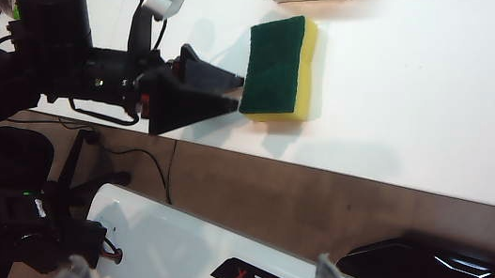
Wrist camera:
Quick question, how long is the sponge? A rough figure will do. 10cm
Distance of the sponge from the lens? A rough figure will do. 43cm
